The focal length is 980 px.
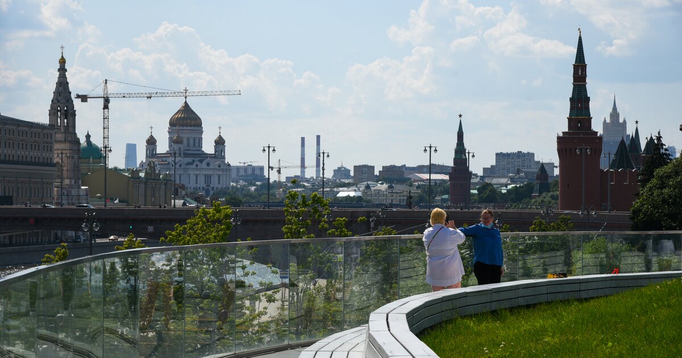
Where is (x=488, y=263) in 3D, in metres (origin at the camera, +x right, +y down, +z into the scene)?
(1.81, 1.05, 12.06)

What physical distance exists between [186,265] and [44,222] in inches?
2804

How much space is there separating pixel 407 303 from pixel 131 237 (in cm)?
4957

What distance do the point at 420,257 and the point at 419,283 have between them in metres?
0.38

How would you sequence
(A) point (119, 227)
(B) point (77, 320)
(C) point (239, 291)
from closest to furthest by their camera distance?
(B) point (77, 320) < (C) point (239, 291) < (A) point (119, 227)

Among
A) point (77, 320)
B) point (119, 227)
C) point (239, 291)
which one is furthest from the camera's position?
point (119, 227)

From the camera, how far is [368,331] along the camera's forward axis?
24.3ft

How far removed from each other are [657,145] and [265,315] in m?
71.8

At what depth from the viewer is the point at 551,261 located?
14617 mm

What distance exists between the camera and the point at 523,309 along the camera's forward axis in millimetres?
10828

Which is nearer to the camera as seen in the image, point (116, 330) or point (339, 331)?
point (116, 330)

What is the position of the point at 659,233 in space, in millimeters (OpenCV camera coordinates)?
(5152, 878, 15859)

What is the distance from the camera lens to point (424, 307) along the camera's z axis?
928cm

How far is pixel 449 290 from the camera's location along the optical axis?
33.8 ft

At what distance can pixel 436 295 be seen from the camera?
388 inches

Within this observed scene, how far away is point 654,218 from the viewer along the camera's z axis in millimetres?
59062

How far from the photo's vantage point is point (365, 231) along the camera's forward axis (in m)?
76.4

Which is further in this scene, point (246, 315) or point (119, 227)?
point (119, 227)

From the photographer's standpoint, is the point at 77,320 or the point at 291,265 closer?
the point at 77,320

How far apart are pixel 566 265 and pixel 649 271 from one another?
1.62m

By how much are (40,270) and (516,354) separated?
380 centimetres

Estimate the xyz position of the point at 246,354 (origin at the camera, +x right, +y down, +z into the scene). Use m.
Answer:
(-1.09, 2.03, 11.32)

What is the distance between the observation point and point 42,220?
7800cm
